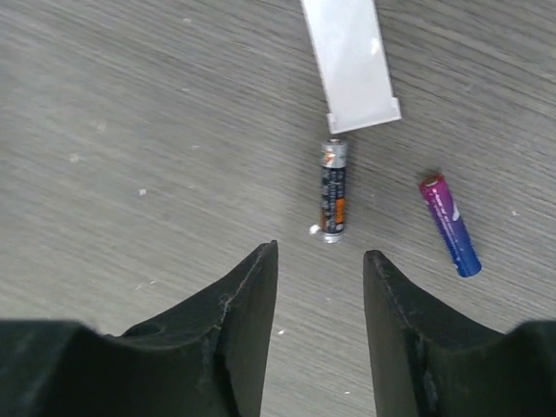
**Question:** Less than 4.2 inches between the lens and the white battery cover near (350, 49)? Reply YES or NO.
**Answer:** NO

**Question:** Find the distance between the purple-blue battery near (449, 225) and the camera.
**Answer:** Approximately 6.1 inches.

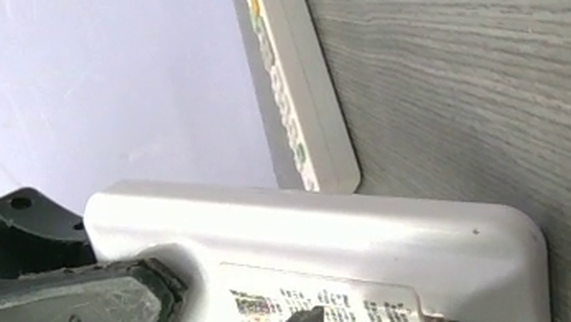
**Question:** Less than 2.5 inches between the lens and the point at (560, 250)? Reply YES or NO.
**Answer:** NO

**Question:** Find the distance between the remote near (413, 245) and the camera.
**Answer:** Approximately 5.6 inches.

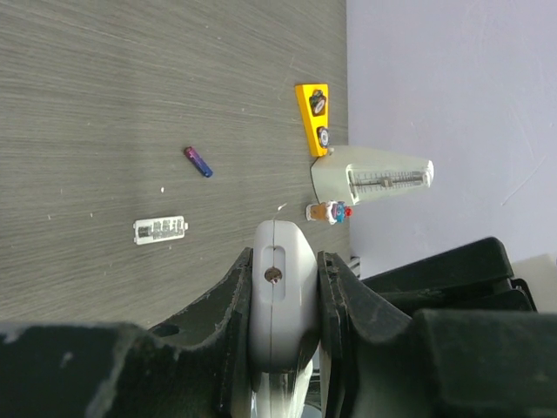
**Question:** Less than 8 inches between the lens and the battery cover near (160, 229)? Reply YES or NO.
**Answer:** NO

**Question:** Find the distance between the table near (62, 104) and the camera.
**Answer:** Approximately 12.3 inches.

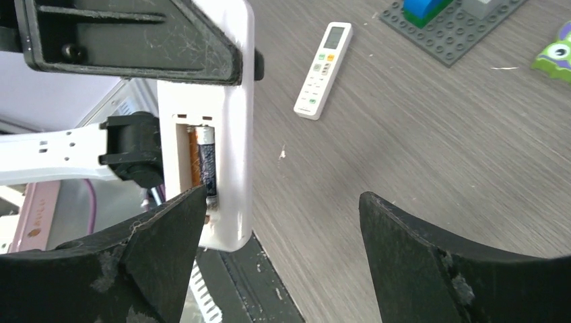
**Question:** Less than 14 inches between the lens and the orange battery near (194, 157)? Reply YES or NO.
**Answer:** YES

**Question:** Find the distance between the point at (343, 111) and the camera.
**Answer:** Approximately 16.0 inches.

